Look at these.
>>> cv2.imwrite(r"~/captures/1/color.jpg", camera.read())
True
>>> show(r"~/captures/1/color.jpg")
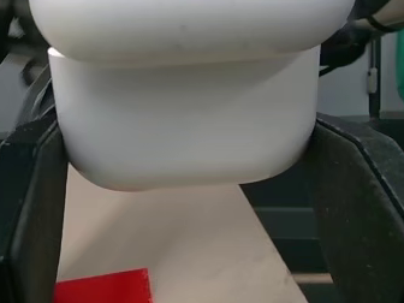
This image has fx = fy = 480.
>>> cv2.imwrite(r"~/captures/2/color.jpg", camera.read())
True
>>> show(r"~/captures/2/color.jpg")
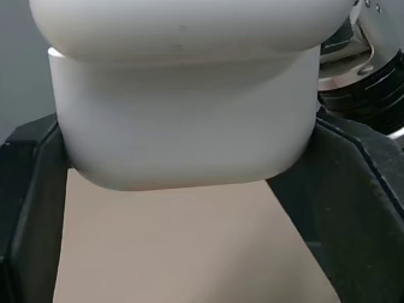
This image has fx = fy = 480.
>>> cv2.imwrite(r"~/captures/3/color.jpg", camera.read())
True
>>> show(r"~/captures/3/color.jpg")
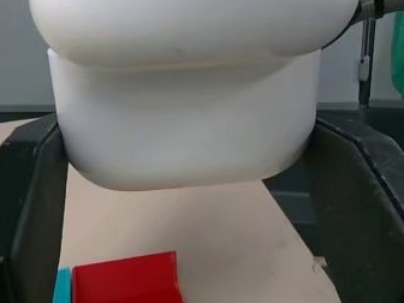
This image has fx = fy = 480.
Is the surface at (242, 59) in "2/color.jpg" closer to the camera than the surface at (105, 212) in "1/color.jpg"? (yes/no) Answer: yes
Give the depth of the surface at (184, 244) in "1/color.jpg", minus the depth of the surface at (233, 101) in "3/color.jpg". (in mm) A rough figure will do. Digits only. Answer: 330
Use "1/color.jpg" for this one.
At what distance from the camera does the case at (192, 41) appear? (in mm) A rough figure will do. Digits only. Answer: 71
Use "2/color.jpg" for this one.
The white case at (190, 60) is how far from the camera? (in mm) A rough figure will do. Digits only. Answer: 74
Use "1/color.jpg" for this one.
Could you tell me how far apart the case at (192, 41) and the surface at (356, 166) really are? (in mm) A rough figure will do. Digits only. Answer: 33
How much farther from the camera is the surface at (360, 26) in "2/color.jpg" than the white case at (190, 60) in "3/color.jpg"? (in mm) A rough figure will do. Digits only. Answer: 197
